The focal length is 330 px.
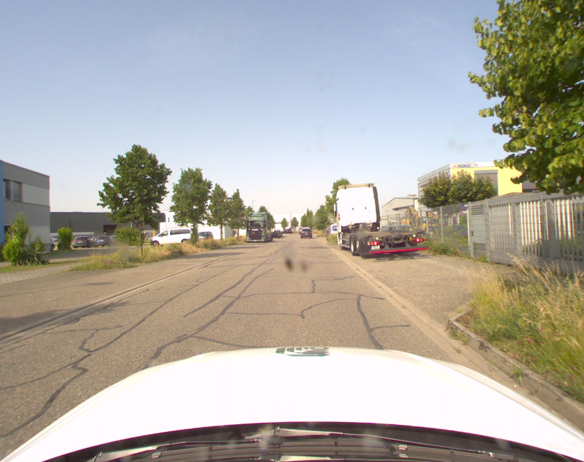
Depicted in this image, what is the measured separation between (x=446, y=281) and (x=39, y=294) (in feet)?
32.8

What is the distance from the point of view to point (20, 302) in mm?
7506

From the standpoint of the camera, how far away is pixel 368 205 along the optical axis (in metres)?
19.7

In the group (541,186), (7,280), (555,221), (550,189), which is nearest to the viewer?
(541,186)

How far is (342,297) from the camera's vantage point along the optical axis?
22.6ft

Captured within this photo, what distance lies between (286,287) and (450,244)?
8228 mm

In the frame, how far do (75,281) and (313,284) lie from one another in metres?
7.57

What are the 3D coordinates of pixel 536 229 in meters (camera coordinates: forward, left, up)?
(8.64, -6.58, 0.05)

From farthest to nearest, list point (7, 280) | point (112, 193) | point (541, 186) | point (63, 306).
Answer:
point (112, 193) → point (7, 280) → point (63, 306) → point (541, 186)

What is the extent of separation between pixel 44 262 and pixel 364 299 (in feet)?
50.5

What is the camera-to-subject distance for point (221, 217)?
102ft

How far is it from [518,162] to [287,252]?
1664 centimetres

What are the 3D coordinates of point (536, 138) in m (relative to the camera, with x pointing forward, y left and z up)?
(3.07, -2.36, 0.88)

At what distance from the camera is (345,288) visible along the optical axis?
778 centimetres

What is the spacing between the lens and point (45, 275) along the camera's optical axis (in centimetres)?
1190

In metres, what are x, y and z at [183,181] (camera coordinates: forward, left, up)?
(23.26, 7.74, 3.50)

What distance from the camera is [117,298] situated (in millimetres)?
7988

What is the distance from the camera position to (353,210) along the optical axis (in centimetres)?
1967

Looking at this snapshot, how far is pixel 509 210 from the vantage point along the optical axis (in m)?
9.73

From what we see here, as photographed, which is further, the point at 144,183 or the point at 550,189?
the point at 144,183

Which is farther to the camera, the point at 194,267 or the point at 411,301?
the point at 194,267

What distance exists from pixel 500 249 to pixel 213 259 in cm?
1276
